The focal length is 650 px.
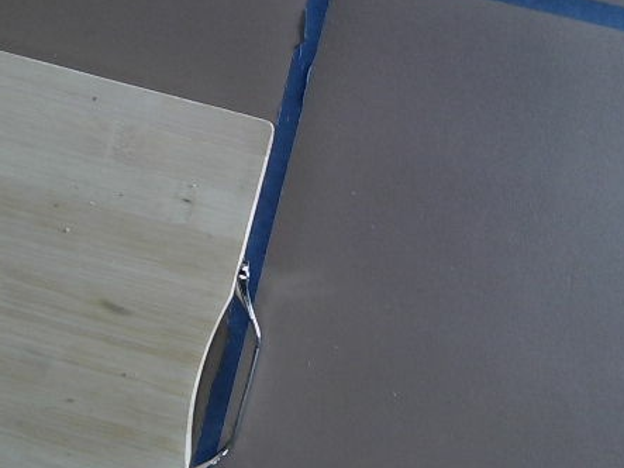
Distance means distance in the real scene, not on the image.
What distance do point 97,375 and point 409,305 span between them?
0.149 meters

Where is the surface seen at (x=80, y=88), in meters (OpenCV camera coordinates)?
(-0.105, -0.067, 0.290)

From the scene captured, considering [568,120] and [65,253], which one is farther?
[568,120]

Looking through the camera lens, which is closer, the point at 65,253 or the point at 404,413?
the point at 65,253

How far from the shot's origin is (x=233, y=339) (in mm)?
308

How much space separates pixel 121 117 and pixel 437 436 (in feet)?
0.691

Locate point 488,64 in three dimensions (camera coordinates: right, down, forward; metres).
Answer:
(0.081, -0.079, 0.309)

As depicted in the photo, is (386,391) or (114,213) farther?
(386,391)

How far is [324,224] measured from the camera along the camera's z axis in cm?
30.8

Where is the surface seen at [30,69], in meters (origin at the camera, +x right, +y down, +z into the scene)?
(-0.128, -0.075, 0.288)

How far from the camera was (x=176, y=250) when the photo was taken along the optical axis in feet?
0.966

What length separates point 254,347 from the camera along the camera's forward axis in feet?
1.014

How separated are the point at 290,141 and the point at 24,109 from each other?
123 millimetres

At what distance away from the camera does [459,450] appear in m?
0.318

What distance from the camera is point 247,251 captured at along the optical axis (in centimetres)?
30.6

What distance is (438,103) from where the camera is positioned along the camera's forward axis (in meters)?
0.309

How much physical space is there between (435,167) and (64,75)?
0.580ft

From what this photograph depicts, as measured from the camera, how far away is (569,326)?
0.318 meters

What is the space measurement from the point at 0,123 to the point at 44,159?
2.6 centimetres

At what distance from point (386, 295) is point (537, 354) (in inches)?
3.01

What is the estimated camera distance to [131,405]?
296 millimetres
